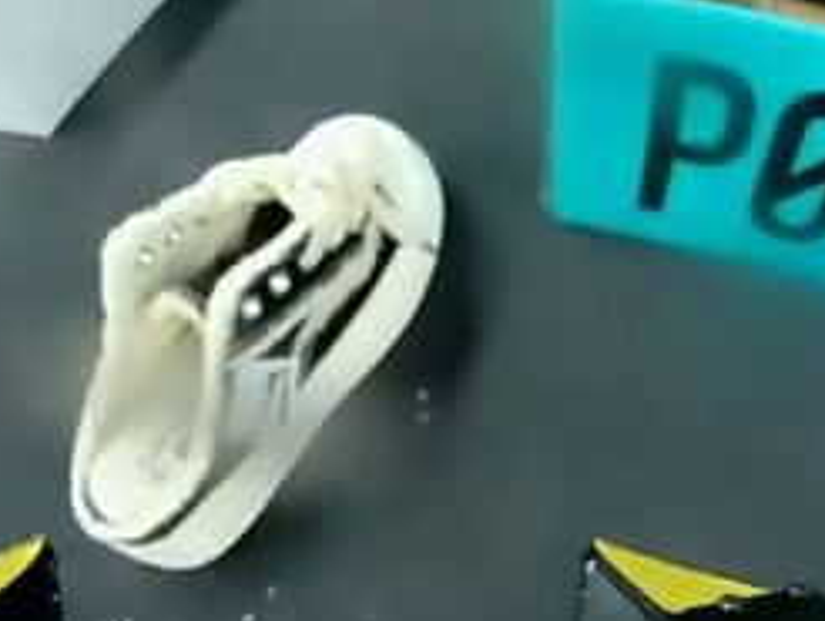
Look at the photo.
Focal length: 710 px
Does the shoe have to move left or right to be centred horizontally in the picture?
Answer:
Right.
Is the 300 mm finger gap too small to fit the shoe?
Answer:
No.
